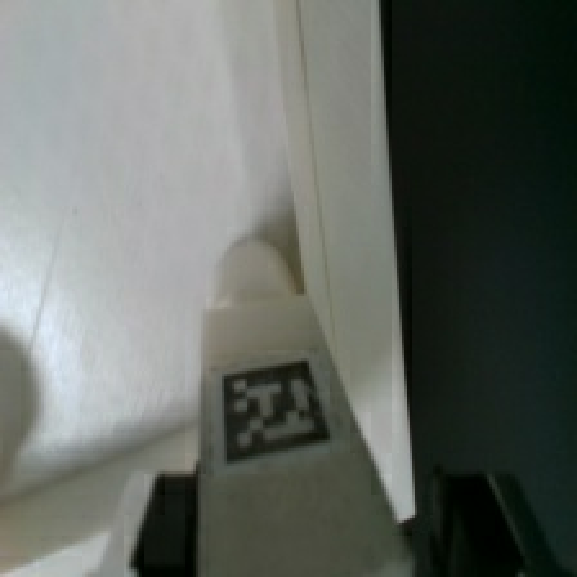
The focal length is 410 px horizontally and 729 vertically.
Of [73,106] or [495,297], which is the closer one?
[73,106]

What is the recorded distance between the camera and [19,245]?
0.139 metres

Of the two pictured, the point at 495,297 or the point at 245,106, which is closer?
the point at 245,106

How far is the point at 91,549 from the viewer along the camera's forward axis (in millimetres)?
135

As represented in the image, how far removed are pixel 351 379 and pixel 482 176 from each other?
6.6 centimetres

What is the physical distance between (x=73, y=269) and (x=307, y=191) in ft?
0.280

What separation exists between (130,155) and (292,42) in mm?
62

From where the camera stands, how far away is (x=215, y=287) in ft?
0.473

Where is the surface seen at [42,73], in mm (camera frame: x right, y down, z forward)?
(-79, -37, 128)

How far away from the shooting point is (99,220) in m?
0.139

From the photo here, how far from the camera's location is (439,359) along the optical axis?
0.530 ft

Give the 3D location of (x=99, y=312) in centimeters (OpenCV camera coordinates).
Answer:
(-6.9, 0.6, 14.6)

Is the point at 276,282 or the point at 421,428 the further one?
the point at 421,428

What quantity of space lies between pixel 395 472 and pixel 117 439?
103 mm

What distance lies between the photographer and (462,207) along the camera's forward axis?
0.149 meters

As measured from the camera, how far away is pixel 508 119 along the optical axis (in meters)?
0.144

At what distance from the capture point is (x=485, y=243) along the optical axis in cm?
15.3

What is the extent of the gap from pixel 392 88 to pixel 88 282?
11.2 centimetres

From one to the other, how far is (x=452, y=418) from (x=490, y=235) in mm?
45

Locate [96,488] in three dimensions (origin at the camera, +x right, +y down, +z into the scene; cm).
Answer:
(-7.2, 4.2, 14.9)

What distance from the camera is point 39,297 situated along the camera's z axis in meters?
0.143
